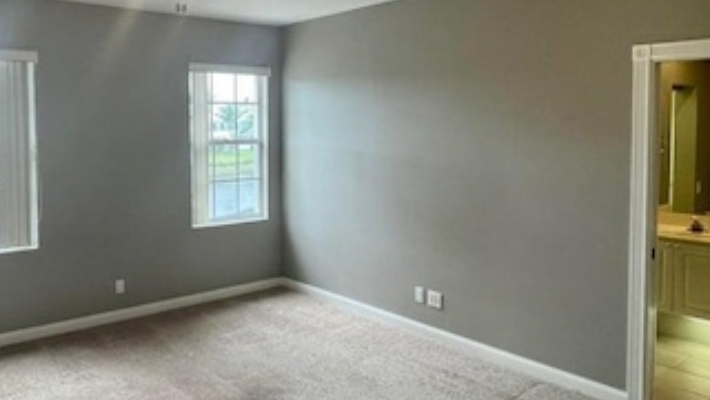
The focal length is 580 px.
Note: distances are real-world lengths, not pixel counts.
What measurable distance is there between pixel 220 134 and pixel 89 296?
1919 mm

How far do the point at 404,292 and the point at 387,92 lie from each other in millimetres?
1625

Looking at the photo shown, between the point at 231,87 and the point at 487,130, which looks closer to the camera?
the point at 487,130

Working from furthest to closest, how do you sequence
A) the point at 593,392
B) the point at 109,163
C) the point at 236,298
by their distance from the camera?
the point at 236,298
the point at 109,163
the point at 593,392

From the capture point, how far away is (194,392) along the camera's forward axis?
3.55 meters

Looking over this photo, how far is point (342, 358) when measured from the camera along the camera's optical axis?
13.9 feet

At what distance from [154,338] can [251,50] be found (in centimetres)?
283

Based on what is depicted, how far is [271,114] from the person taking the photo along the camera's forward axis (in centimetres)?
572

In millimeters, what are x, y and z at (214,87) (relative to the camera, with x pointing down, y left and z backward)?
(-1081, 1377, -5358)

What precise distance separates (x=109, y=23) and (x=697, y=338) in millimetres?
5210

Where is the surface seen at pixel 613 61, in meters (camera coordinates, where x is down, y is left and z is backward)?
(-0.82, -1.44, -3.60)

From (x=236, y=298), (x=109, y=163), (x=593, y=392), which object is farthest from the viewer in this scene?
(x=236, y=298)

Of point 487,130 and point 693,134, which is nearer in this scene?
point 487,130

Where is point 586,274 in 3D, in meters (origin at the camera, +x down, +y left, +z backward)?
(0.43, -1.34, -3.83)

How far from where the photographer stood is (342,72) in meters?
5.17

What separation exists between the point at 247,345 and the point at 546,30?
9.80 ft

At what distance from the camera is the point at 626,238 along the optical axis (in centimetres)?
364

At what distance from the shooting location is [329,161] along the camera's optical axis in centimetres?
539

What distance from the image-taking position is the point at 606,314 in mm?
3769

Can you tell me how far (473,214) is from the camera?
4.36 metres

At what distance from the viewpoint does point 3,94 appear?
394cm

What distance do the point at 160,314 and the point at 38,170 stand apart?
5.36 ft

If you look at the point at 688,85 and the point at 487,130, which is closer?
the point at 487,130
